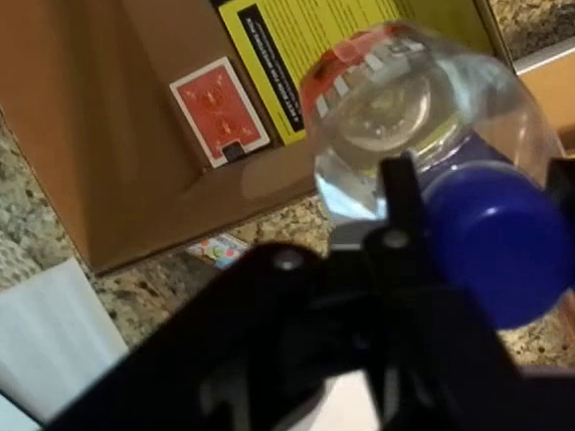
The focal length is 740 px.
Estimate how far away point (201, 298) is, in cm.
10.9
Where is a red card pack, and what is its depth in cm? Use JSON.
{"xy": [215, 105], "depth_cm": 70.5}
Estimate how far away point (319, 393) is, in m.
0.125
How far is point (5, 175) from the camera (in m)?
0.649
